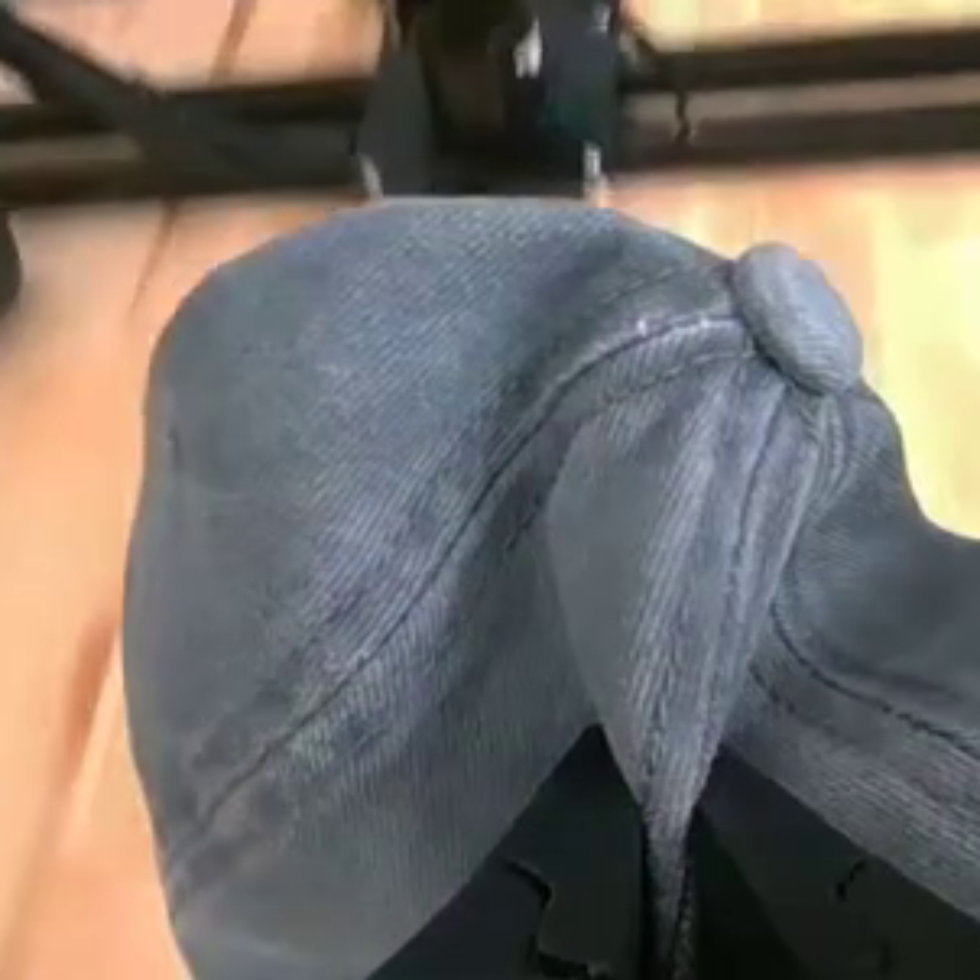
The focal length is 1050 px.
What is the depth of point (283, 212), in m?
0.530
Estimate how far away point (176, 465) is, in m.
0.122
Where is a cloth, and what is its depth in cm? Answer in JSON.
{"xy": [527, 517], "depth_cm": 11.4}
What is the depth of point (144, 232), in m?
0.537
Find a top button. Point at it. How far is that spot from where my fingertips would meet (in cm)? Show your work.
Where the fingertips would meet: at (651, 765), depth ≈ 10.9 cm
Top button: at (793, 309), depth ≈ 10.8 cm
Ahead = object depth − fingertip depth = 10.8 − 10.9 = -0.1 cm
Right of the fingertips ≈ 1.5 cm
Down from the fingertips ≈ -4.7 cm
Total distance = √(ahead² + right² + down²) = √((-0.1)² + 1.5² + (-4.7)²) = 4.9 cm
